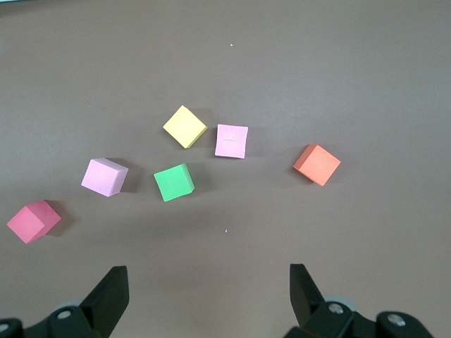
the green block @ (174, 181) span across ... 2.6 inches.
the pale pink block @ (230, 141) width (real) ... 2.2 inches.
